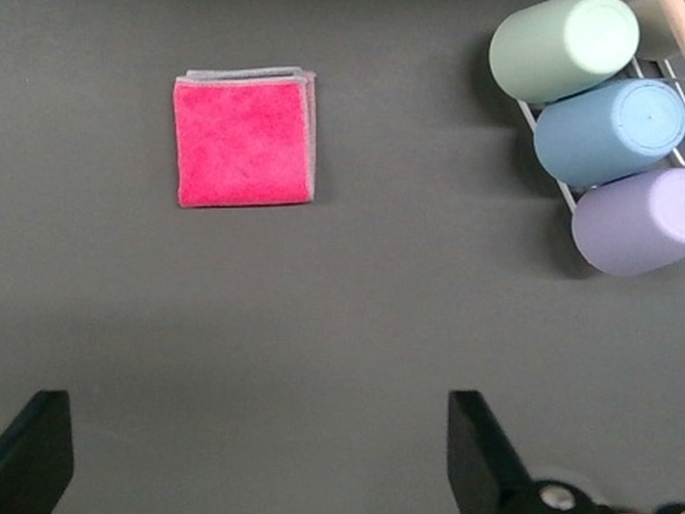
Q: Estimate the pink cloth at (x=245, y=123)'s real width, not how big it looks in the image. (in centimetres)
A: roughly 12.2cm
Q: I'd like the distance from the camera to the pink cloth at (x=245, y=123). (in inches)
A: roughly 22.6in
